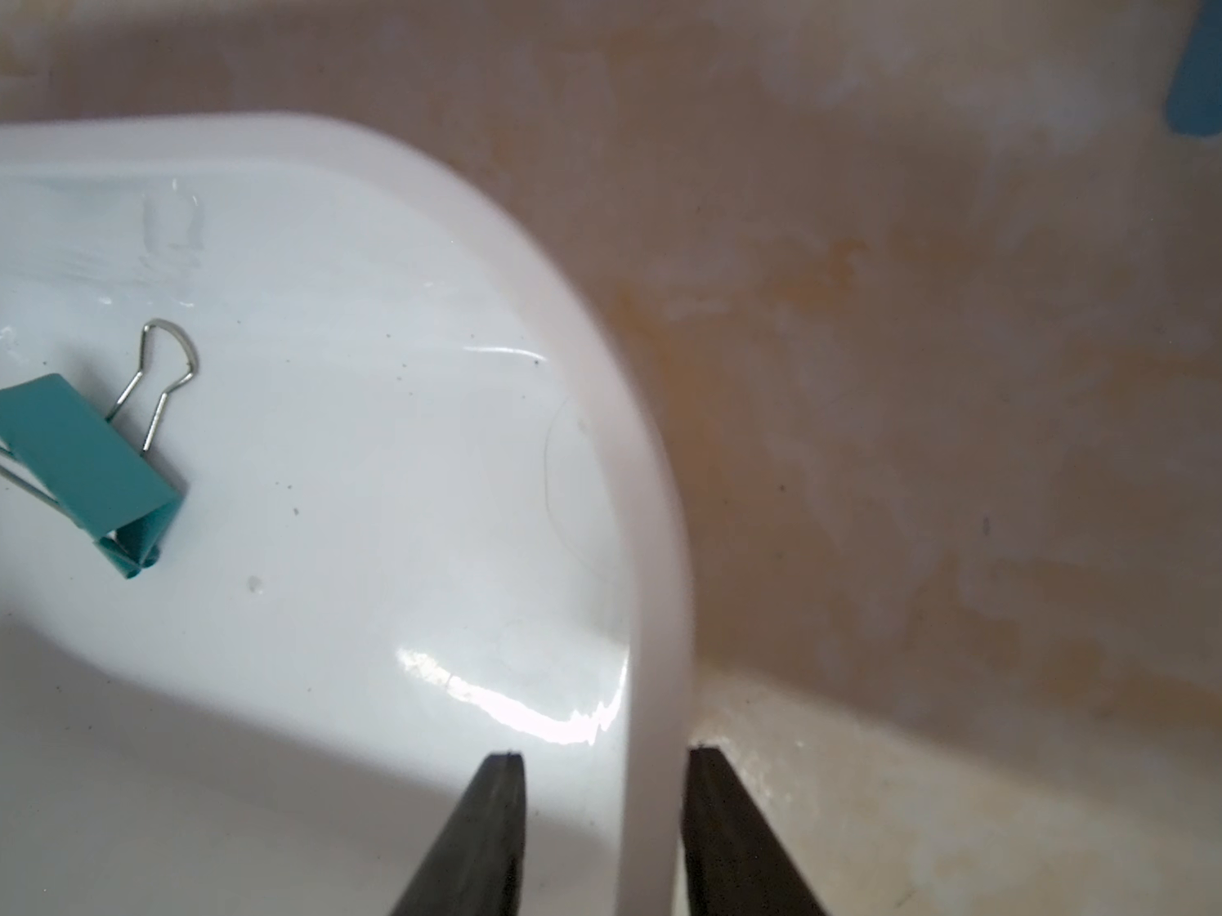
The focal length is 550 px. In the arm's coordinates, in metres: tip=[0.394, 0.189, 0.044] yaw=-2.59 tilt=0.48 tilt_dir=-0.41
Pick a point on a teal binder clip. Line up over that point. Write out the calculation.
Teal binder clip: pixel (103, 488)
Where the gripper would land: (634, 708)
Gap right in the picture ≈ -0.143 m
Gap up in the picture ≈ 0.044 m
Picture right, in the arm's axes = (cos(yaw), sin(yaw)) = (cos(-2.59), sin(-2.59)) = (-0.852, -0.524)
Picture up, in the arm's axes = (-sin(yaw), cos(yaw)) = (0.524, -0.852)
Move = gap right × picture right + gap up × picture up = -0.143 × (-0.852, -0.524) + 0.044 × (0.524, -0.852) = (0.145, 0.037) m
Target = tip + move = (0.394, 0.189) + (0.145, 0.037) = (0.539, 0.226) m
Length of the move = √(0.145² + 0.037²) = 0.150 m
Lined up before the move (within 0.02 m)? 0.150 ≥ 0.02, so no
